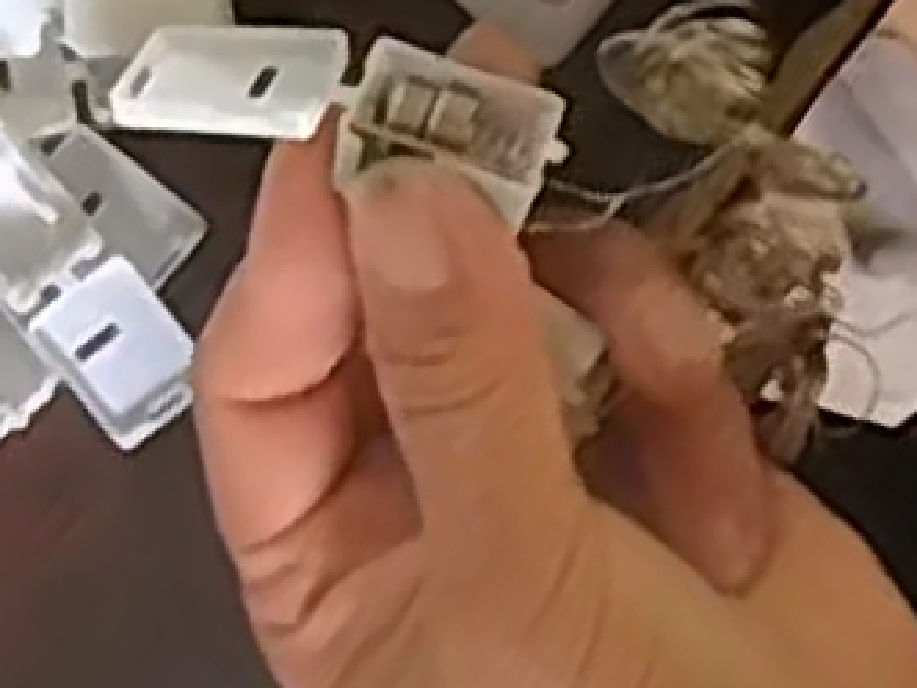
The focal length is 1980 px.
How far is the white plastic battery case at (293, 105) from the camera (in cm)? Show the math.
Opposite edges: (134, 56), (559, 163)
Real span ≈ 5.6 cm
Apparent span = √((559 - 134)² + (163 - 56)²) = 438 px
Distance = focal length · real span / apparent span = 1980 · 5.6 / 438 = 25.3 cm
